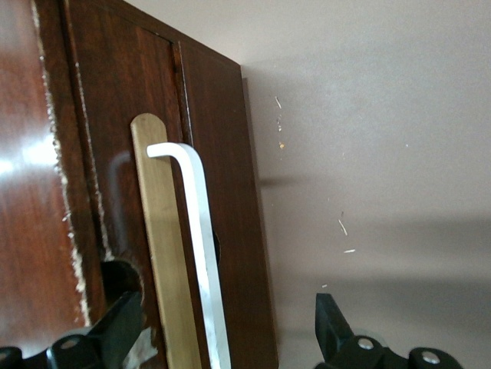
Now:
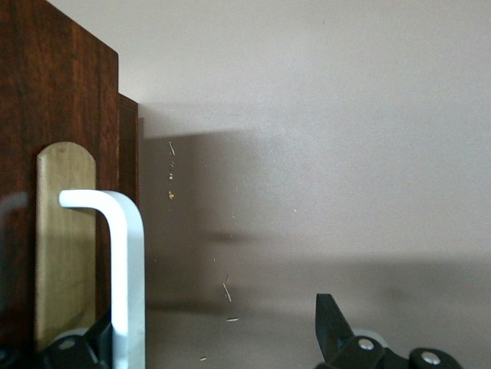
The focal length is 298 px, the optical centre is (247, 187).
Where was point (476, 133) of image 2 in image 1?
out of view
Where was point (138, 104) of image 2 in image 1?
[241, 66]
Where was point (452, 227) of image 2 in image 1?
out of view
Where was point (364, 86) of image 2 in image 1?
out of view
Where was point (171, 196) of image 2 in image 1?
[281, 146]
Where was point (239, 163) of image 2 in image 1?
[346, 107]
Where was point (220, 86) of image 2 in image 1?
[320, 34]
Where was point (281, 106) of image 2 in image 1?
[387, 43]
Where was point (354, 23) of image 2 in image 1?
out of view
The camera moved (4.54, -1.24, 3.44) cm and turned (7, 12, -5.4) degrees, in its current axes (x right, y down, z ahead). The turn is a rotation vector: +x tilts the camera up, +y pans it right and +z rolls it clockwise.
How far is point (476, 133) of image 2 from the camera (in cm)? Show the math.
Match in image 1: out of view, so can't triangulate
Depth by eye ≈ 22.2 cm
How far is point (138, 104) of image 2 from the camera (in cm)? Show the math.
Match in image 1: (241, 66)
Lens distortion: small
Corrected for the turn = (241, 66) rotated by (-7, -12, 5.4) degrees = (189, 102)
Shift in x = 189 − 138 = 51 px
Pixels from centre = 189 − 247 = -58 px
Depth = (focal length × move right − pixels from centre × move ahead) / shift = (298 × 4.54 − (-58) × 3.44) / 51 = (1352.92 − (-199.52)) / 51 = 1552.44 / 51 = 30.4 cm
